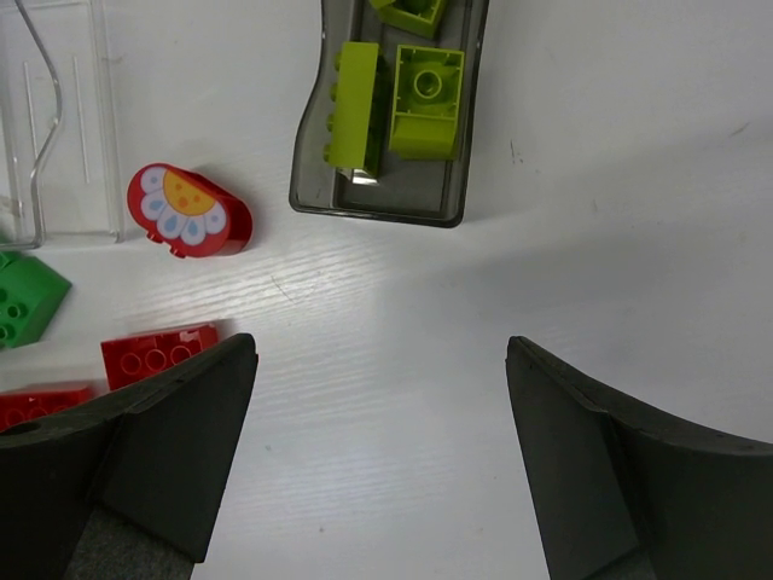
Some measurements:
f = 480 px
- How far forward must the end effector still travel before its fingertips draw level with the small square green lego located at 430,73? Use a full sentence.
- Moving straight along its axis, the tool tip reaches the level of the small square green lego located at 430,73 after 0.141m.
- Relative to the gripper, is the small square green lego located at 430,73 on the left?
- No.
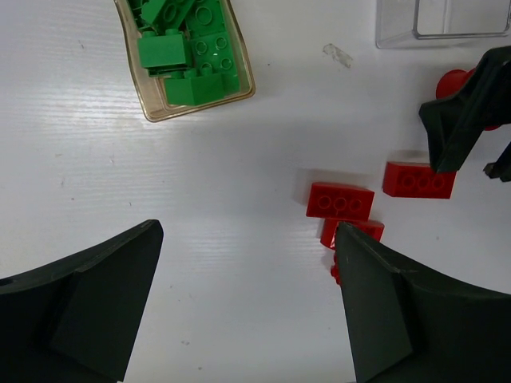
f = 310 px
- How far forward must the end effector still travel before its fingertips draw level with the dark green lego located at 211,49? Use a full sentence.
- Moving straight along its axis, the tool tip reaches the level of the dark green lego located at 211,49 after 0.164m.
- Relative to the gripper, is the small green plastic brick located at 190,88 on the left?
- Yes.
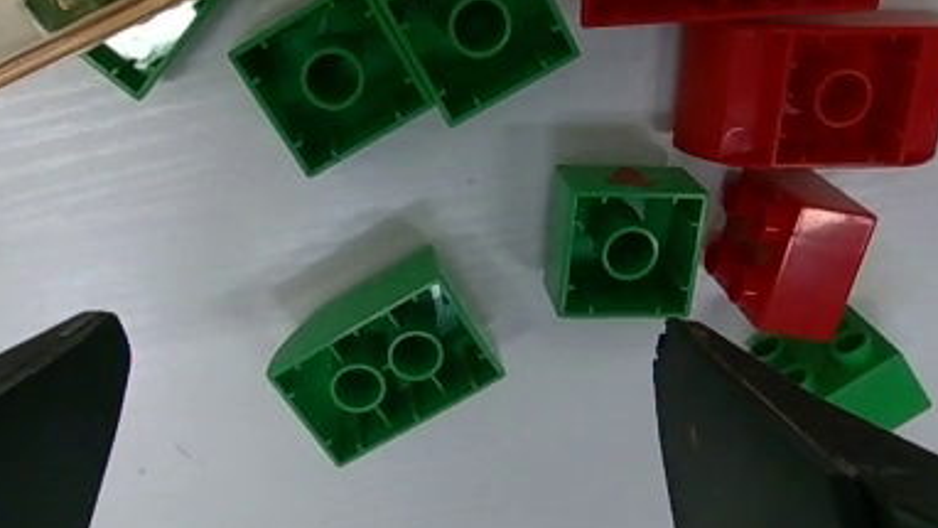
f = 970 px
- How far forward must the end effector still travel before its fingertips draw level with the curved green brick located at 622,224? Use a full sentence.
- Moving straight along its axis, the tool tip reaches the level of the curved green brick located at 622,224 after 0.059m.
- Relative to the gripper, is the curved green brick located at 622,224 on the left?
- No.
